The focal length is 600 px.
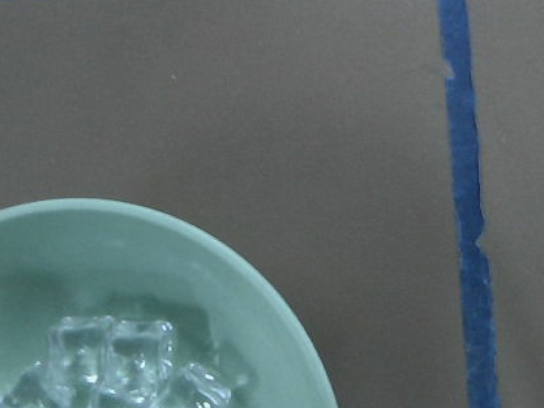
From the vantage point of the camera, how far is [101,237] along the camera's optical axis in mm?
175

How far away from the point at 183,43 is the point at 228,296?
0.300ft

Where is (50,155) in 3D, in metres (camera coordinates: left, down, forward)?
(0.079, -0.017, 0.213)

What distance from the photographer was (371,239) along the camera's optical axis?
0.203m

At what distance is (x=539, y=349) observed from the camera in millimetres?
198

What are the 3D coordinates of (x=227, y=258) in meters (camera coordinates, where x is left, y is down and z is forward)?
(0.013, 0.016, 0.173)

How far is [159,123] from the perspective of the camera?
211mm

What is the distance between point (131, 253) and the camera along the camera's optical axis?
7.15 inches

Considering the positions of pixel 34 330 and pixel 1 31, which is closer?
pixel 34 330

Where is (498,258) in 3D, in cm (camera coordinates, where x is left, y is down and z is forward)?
(-7.5, 1.8, 20.0)

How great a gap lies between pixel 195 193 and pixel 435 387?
4.02 inches

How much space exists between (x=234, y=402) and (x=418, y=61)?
0.129 metres

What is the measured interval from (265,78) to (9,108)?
3.66 inches

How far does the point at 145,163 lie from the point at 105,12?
0.190ft

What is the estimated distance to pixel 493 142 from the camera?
203 mm

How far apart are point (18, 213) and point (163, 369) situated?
7.1 cm

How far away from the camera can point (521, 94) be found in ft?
0.667

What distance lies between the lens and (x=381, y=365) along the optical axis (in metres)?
0.201

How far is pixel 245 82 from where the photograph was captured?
0.210 meters
